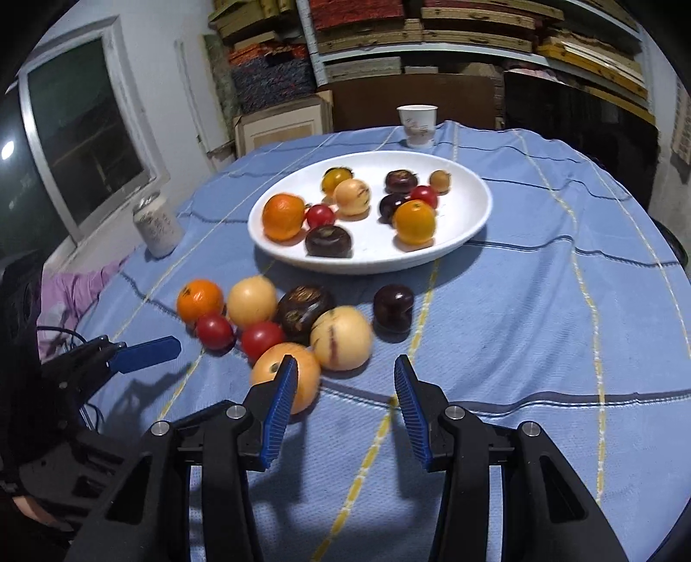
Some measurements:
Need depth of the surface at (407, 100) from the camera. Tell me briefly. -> It's 1012 millimeters away.
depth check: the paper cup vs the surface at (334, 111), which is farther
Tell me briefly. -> The surface at (334, 111).
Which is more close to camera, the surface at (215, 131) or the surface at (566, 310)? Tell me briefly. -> It's the surface at (566, 310).
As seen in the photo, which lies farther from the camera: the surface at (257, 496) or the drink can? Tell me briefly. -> The drink can, by depth.
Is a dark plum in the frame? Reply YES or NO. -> YES
